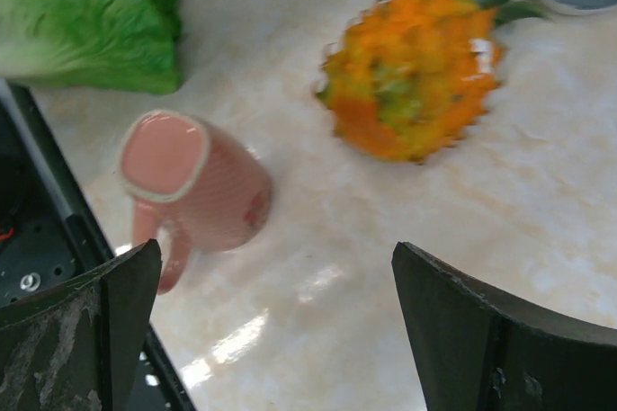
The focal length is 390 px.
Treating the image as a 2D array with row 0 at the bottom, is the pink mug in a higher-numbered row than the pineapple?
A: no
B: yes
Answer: A
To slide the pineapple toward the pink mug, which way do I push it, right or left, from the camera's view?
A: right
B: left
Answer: B
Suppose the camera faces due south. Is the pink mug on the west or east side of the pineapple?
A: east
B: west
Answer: A
